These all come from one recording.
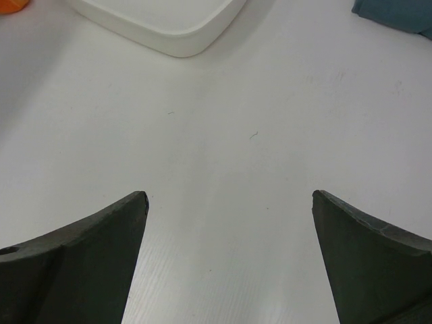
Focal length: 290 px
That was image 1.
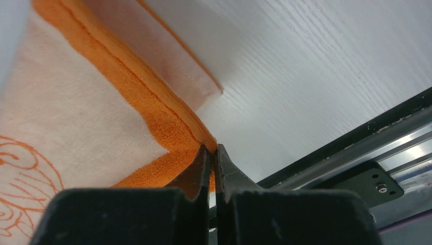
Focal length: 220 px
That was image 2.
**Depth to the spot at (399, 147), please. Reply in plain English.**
226 millimeters from the camera.

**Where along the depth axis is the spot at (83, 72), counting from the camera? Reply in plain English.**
Maybe 200 millimeters.

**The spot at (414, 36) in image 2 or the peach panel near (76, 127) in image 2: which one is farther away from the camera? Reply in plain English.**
The peach panel near (76, 127) in image 2 is farther.

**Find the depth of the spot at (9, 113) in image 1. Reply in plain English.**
488 millimeters from the camera.

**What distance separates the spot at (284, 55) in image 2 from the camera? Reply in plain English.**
About 179 millimeters.

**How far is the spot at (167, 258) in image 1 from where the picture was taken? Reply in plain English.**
Estimated at 376 millimeters.

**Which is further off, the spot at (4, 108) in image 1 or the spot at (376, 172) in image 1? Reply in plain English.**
My answer is the spot at (4, 108) in image 1.

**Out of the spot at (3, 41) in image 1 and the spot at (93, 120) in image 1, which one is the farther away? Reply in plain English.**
The farther one is the spot at (3, 41) in image 1.

